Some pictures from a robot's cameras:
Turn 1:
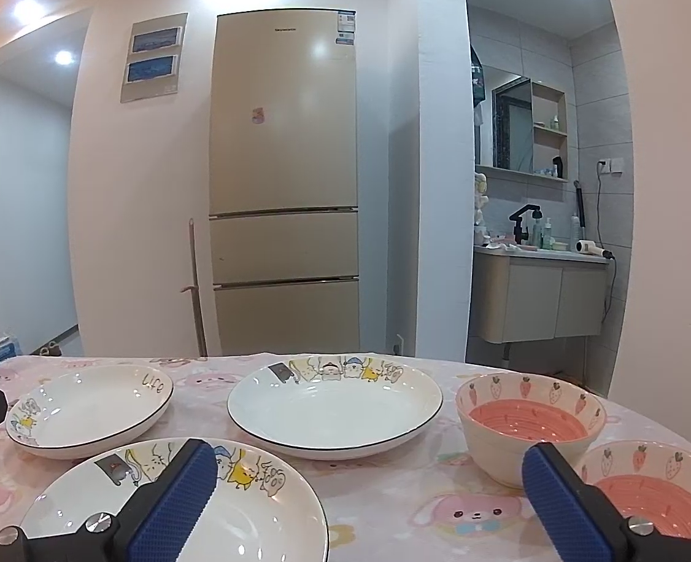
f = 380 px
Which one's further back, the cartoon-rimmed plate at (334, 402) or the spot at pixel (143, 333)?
The spot at pixel (143, 333)
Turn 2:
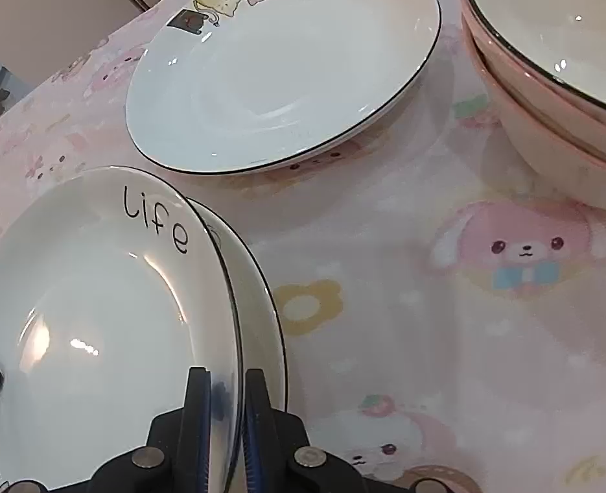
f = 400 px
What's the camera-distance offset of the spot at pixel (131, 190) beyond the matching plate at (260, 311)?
Approximately 0.03 meters
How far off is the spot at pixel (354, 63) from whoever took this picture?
Approximately 0.22 meters
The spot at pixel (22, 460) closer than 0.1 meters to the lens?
No
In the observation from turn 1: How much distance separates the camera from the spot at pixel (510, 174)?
Approximately 1.94 meters
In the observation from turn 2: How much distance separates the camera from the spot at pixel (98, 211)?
Approximately 0.17 meters
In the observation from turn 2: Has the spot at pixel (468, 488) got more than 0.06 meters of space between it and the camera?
Yes
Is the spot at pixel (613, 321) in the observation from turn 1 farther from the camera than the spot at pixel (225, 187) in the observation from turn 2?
Yes
